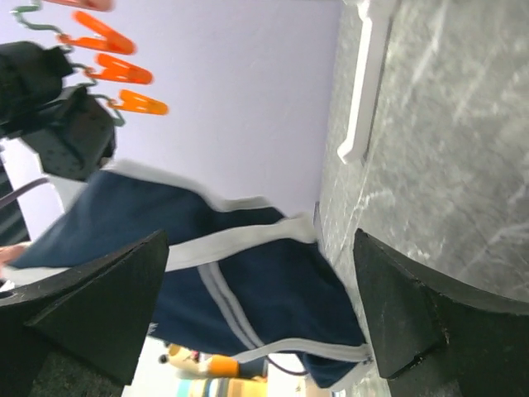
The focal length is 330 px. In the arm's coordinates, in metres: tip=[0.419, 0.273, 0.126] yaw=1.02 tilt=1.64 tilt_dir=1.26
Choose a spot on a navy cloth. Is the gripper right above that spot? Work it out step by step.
Navy cloth: pixel (291, 295)
Spot straight below the gripper: (509, 254)
Error right in the picture ≈ -0.019 m
Error up in the picture ≈ 0.033 m (measured parallel to the ground, though from here the point appears below the landing spot)
Picture right, in the arm's axes = (cos(yaw), sin(yaw)) = (cos(1.02), sin(1.02)) = (0.523, 0.852)
Picture up, in the arm's axes = (-sin(yaw), cos(yaw)) = (-0.852, 0.523)
Move = error right · picture right + error up · picture up = -0.019 · (0.523, 0.852) + 0.033 · (-0.852, 0.523) = (-0.038, 0.001) m
Target = tip + move = (0.419, 0.273) + (-0.038, 0.001) = (0.381, 0.274) m
Distance to move = √((-0.038)² + 0.001²) = 0.038 m
Lined up (within 0.02 m)? 0.038 ≥ 0.02, so no
